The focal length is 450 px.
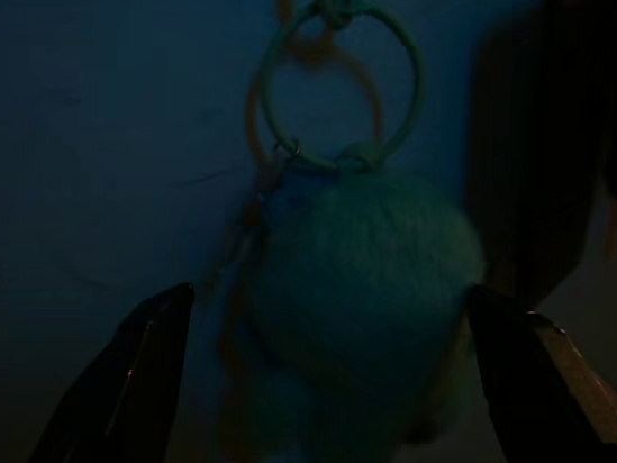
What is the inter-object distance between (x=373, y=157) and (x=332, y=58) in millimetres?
29

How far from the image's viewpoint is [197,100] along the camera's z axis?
0.370 feet

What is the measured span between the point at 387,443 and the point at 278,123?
0.085m

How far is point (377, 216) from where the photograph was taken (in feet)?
0.326

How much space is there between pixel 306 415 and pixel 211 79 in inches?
3.39

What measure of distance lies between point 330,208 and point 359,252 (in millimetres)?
12

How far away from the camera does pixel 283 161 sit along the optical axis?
0.406 feet

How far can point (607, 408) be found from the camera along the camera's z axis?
0.065m

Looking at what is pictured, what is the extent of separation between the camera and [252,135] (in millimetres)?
119

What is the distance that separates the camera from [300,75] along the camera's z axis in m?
0.119

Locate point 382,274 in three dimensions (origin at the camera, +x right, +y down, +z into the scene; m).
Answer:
(0.016, 0.009, 0.097)

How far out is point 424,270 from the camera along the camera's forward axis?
3.88 inches

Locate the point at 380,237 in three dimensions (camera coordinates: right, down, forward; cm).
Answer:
(1.5, 0.1, 9.7)

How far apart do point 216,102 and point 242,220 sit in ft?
0.104

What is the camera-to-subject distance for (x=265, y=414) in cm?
11.1

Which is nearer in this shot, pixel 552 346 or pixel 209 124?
pixel 552 346

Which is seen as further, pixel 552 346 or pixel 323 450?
pixel 323 450

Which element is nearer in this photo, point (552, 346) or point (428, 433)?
point (552, 346)

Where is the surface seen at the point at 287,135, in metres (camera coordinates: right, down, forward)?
(-0.006, -0.026, 0.122)

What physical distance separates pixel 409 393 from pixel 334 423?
0.020 m

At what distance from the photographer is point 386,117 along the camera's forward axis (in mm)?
132
